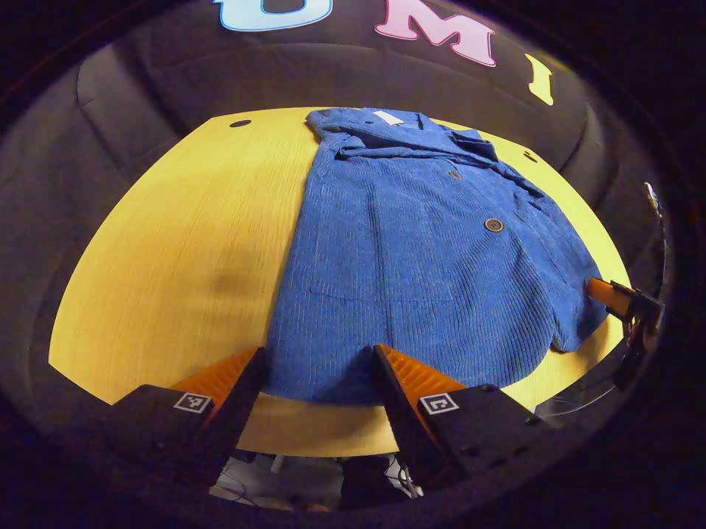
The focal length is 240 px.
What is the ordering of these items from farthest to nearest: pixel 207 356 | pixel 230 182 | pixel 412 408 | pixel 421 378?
pixel 230 182, pixel 207 356, pixel 421 378, pixel 412 408

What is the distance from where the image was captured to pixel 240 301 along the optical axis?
164mm

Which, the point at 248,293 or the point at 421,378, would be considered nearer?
the point at 421,378

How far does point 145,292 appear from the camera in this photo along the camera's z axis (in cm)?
15.5

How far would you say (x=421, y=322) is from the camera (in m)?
0.17

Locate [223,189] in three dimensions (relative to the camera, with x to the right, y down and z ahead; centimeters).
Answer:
(-15.9, -10.9, 24.9)

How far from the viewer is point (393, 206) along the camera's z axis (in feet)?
0.80

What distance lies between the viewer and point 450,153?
33.9cm

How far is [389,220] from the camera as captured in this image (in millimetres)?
229

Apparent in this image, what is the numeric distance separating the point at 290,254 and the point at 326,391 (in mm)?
125

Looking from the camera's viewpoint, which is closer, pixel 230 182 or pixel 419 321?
pixel 419 321

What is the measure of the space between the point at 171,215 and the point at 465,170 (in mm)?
435

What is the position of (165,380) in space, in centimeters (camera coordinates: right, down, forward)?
(-13.7, 10.1, 11.5)

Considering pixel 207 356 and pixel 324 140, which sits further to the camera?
pixel 324 140

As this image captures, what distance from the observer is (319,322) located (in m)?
0.16

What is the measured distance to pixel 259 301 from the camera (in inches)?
6.56

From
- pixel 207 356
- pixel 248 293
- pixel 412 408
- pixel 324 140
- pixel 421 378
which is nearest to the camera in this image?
pixel 412 408

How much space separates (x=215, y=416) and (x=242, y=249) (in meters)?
0.17

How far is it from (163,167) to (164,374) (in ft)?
1.31

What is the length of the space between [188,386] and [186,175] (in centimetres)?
34.7

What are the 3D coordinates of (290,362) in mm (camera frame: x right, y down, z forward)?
(-39, 74, 138)

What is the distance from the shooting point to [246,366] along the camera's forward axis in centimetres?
10.4

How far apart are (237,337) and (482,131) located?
85.5cm
